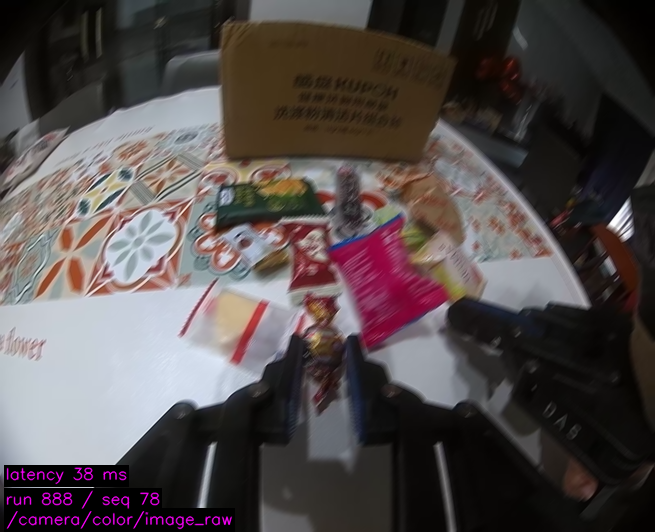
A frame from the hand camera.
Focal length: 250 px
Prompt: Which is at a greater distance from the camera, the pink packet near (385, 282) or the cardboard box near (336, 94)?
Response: The cardboard box.

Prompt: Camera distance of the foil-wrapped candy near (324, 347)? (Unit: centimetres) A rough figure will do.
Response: Roughly 12 cm.

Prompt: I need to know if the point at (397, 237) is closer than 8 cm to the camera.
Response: No.

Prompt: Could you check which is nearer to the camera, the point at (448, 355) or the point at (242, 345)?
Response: The point at (242, 345).

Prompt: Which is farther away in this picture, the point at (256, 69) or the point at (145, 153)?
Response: The point at (145, 153).

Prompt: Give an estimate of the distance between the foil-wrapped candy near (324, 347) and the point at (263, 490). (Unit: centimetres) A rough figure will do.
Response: Roughly 8 cm.

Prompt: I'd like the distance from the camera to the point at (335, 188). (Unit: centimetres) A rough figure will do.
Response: Roughly 21 cm.

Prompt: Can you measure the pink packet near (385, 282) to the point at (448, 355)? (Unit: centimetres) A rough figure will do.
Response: Roughly 7 cm.

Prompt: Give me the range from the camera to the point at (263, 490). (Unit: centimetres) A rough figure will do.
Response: Roughly 9 cm.

